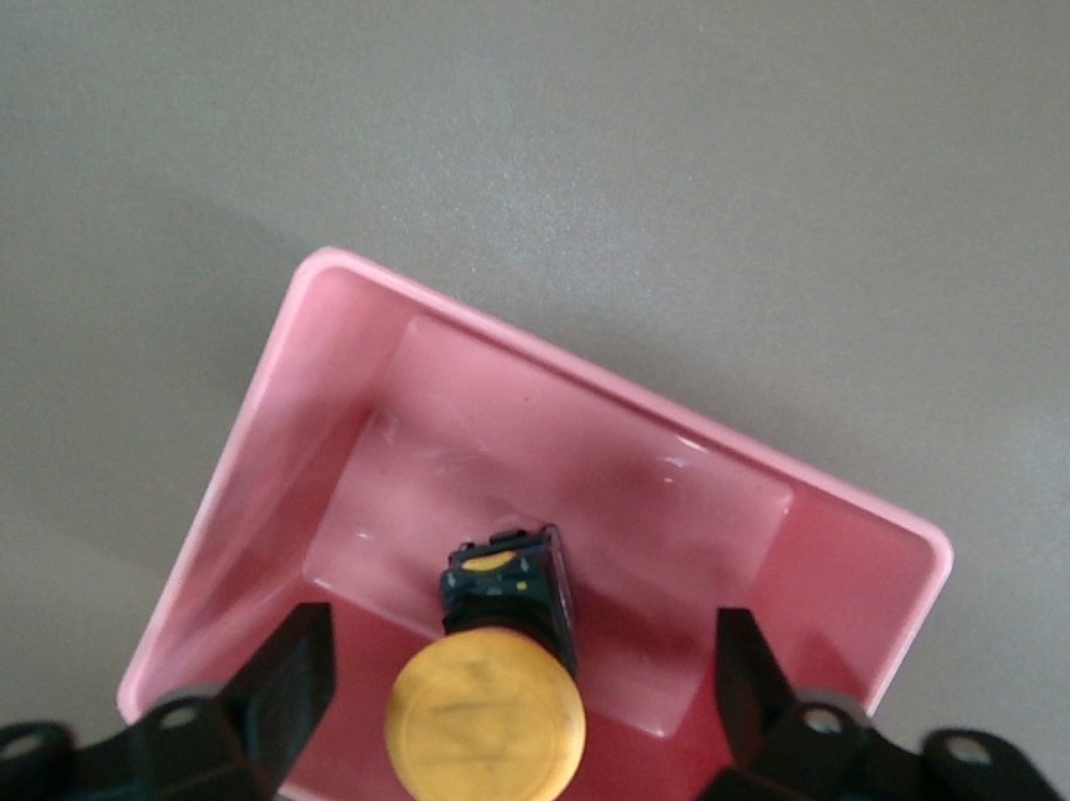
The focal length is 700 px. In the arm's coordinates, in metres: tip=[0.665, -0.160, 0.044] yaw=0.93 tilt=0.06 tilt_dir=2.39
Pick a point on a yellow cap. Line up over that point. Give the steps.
Yellow cap: pixel (487, 712)
Going straight down, the gripper lands at: (531, 628)
Error right in the image ≈ -0.007 m
Error up in the image ≈ -0.001 m
Image right, in the arm's axes = (cos(yaw), sin(yaw)) = (cos(0.93), sin(0.93)) = (0.598, 0.802)
Image up, in the arm's axes = (-sin(yaw), cos(yaw)) = (-0.802, 0.598)
Move = error right × image right + error up × image up = -0.007 × (0.598, 0.802) + (-0.001) × (-0.802, 0.598) = (-0.003, -0.006) m
New position = tip + move = (0.665, -0.160) + (-0.003, -0.006) = (0.662, -0.166) m
Length of the move = √((-0.003)² + (-0.006)²) = 0.007 m
Lined up already (within 0.02 m)? 0.007 < 0.02, so yes
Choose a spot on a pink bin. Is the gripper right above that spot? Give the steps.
Pink bin: pixel (407, 428)
Going straight down, the gripper lands at: (531, 628)
Error right in the image ≈ -0.038 m
Error up in the image ≈ 0.043 m
Image right, in the arm's axes = (cos(yaw), sin(yaw)) = (cos(0.93), sin(0.93)) = (0.598, 0.802)
Image up, in the arm's axes = (-sin(yaw), cos(yaw)) = (-0.802, 0.598)
Move = error right × image right + error up × image up = -0.038 × (0.598, 0.802) + 0.043 × (-0.802, 0.598) = (-0.057, -0.005) m
New position = tip + move = (0.665, -0.160) + (-0.057, -0.005) = (0.608, -0.165) m
Length of the move = √((-0.057)² + (-0.005)²) = 0.057 m
Lined up (within 0.02 m)? 0.057 ≥ 0.02, so no
